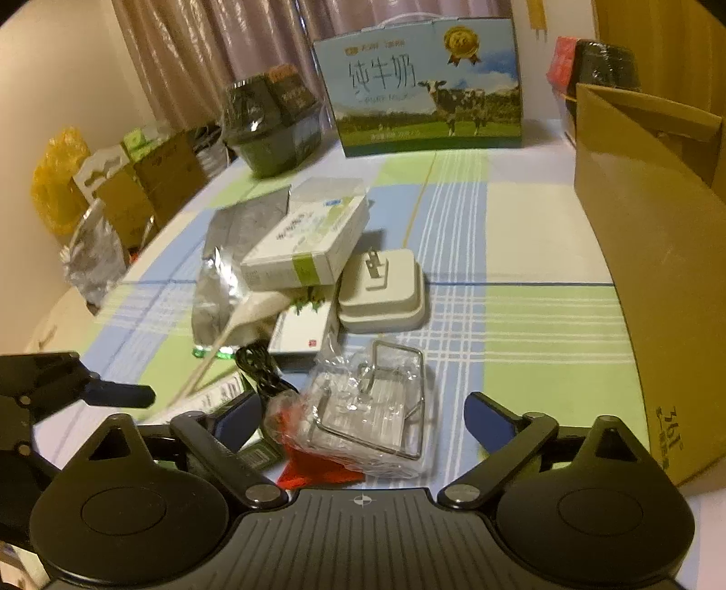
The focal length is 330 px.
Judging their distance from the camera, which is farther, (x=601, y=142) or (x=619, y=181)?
(x=601, y=142)

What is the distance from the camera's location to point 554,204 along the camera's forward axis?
303mm

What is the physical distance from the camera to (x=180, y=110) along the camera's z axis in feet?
4.589

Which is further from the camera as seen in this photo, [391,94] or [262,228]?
[391,94]

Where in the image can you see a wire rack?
[377,404]

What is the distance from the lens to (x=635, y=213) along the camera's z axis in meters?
0.163

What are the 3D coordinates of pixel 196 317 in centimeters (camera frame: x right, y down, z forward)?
(-14.0, 0.3, 26.5)

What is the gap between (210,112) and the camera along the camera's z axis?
137.5 centimetres

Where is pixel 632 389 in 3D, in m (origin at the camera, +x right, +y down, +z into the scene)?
(0.170, 0.047, 0.159)

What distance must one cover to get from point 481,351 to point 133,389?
9.47 inches

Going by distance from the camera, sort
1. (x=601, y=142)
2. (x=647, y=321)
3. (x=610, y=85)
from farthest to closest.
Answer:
1. (x=610, y=85)
2. (x=601, y=142)
3. (x=647, y=321)

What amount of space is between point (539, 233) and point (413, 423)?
0.710 ft

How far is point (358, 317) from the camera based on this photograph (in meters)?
0.241

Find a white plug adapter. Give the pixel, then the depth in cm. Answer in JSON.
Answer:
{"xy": [386, 291], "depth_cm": 23.4}

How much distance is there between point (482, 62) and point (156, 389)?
0.517m

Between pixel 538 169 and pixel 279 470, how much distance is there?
1.401 feet

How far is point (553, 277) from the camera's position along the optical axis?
23.9 centimetres

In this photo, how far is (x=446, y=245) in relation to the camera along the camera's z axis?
0.293 meters

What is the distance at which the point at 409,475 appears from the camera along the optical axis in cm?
16.3

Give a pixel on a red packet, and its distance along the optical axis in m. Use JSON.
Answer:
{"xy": [313, 468], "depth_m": 0.165}
